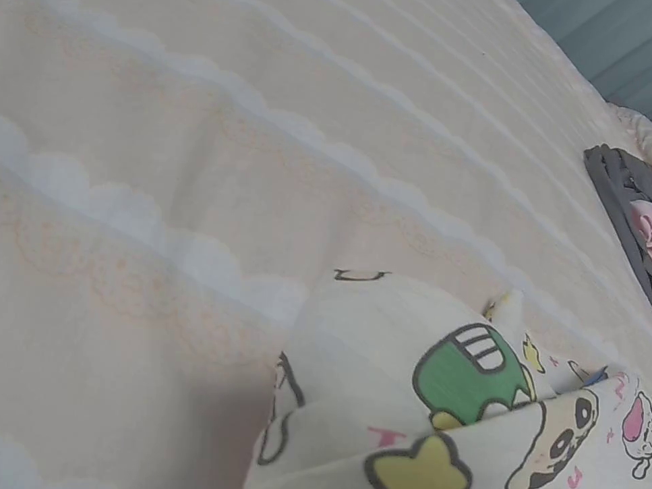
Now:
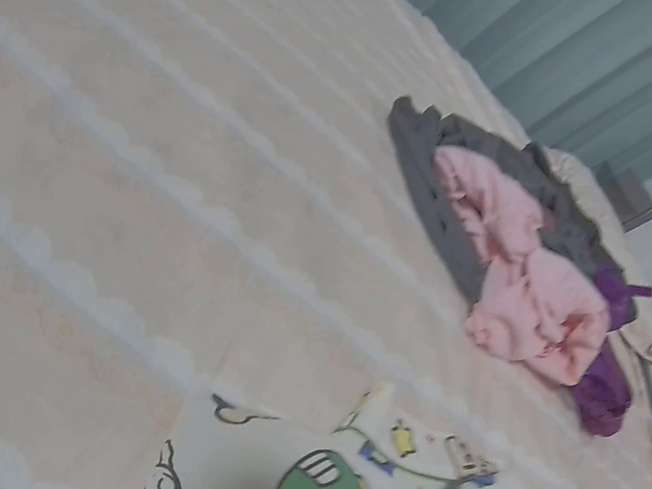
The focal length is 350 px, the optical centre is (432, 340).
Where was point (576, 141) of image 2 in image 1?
[632, 88]
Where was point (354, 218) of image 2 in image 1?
[630, 303]
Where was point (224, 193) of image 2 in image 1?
[605, 327]
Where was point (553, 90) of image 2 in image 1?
[610, 43]
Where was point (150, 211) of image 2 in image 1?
[599, 368]
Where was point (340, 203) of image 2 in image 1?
[624, 294]
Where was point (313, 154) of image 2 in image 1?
[601, 253]
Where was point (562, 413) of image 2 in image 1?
out of view
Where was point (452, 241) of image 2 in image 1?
out of view
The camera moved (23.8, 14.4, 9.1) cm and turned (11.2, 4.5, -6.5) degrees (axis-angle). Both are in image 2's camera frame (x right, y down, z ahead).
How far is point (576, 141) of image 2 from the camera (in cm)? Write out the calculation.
In image 1: (632, 88)
Lens distortion: too large to triangulate
Depth by eye ≈ 135.7 cm
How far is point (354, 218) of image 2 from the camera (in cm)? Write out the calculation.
In image 1: (630, 303)
Lens distortion: too large to triangulate
Depth by eye ≈ 25.6 cm
